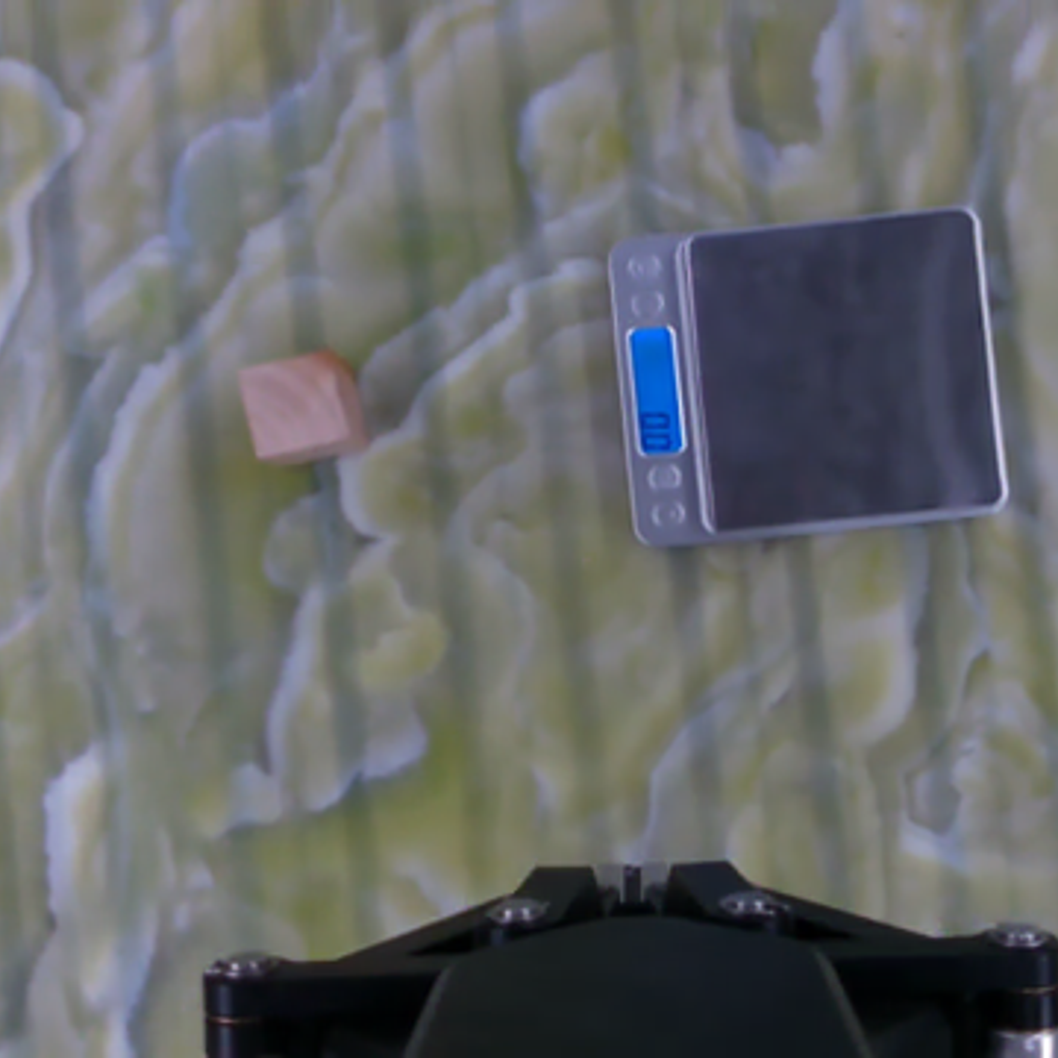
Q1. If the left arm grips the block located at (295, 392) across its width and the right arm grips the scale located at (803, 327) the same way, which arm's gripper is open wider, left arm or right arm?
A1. Right arm

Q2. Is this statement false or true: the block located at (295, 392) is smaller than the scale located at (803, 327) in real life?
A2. True

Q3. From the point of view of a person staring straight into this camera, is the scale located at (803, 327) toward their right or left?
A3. Left

